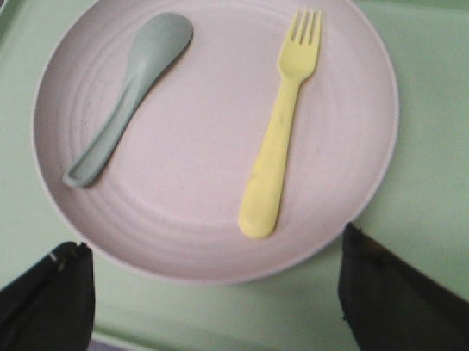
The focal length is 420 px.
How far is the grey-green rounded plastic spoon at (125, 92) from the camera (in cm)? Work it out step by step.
Real span ~ 14.6 cm
Endpoints: (64, 182), (179, 14)
Span in pixels = sqrt((179 - 64)**2 + (182 - 14)**2) = 204 px
Depth = focal length * real span / span in pixels = 420 * 14.6 / 204 = 30.1 cm
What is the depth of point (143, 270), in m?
0.225
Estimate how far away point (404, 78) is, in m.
0.287
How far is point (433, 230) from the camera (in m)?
0.245
